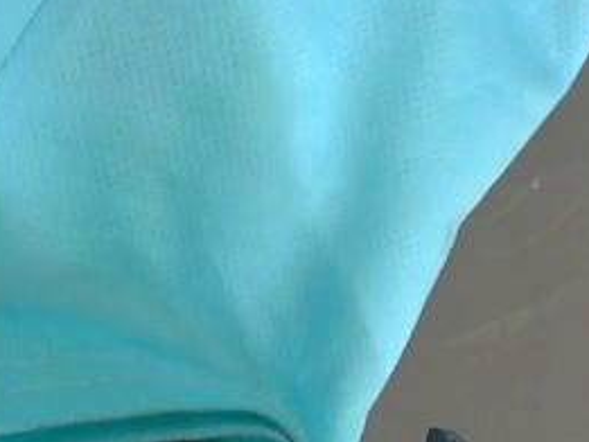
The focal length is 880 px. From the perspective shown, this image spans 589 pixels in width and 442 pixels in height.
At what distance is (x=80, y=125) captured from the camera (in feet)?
0.51

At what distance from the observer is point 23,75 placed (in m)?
0.15

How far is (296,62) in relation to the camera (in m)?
0.16

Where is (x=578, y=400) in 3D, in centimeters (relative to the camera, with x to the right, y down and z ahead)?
(7.0, 4.4, 21.2)

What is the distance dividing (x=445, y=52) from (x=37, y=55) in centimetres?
7.3

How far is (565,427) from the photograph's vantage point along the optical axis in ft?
0.70

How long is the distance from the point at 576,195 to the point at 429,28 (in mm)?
57

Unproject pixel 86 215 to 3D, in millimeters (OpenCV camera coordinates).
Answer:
(-37, -1, 157)

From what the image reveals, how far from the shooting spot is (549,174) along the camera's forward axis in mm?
196

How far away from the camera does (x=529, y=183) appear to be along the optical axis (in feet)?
0.64

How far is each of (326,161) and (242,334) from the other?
0.04m

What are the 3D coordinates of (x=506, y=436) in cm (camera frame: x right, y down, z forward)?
(5.1, 5.2, 20.8)

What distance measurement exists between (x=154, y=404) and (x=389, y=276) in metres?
0.05

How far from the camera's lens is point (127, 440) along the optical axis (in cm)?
14.8

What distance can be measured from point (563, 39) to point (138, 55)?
81 mm

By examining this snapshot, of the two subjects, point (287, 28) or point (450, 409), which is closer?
point (287, 28)

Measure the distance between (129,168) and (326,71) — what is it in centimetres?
4.0

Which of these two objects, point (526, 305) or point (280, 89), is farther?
point (526, 305)

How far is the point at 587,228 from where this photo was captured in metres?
0.20

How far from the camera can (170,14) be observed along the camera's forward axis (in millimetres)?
158

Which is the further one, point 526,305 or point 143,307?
point 526,305
